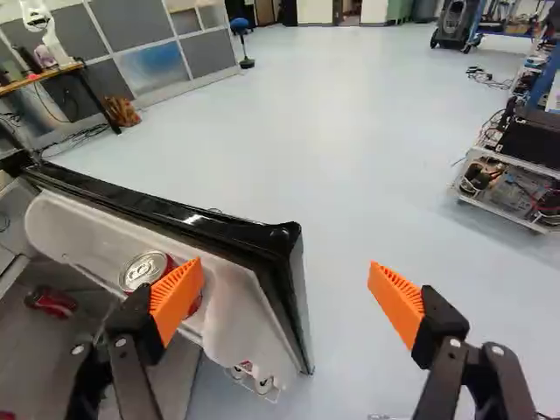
Estimate depth: the red can @ (52, 302).
A) 0.50 m
B) 1.07 m
=> A
Which is closer to the camera if you compare the spot at (467, 60) and the spot at (450, 166)?
A) the spot at (450, 166)
B) the spot at (467, 60)
=> A
If I'm looking through this camera, how far away is the spot at (486, 25)?
A) 1.74 m
B) 3.02 m
=> B
By what amount is the spot at (111, 123) deeper than the spot at (346, 363)?
A) 0.41 m
B) 1.05 m
C) 1.70 m
D) 0.65 m
=> C
What depth would a depth sensor at the camera report for the spot at (258, 75)?
A) 16.77 m
B) 1.58 m
C) 7.63 m
D) 3.47 m
=> D
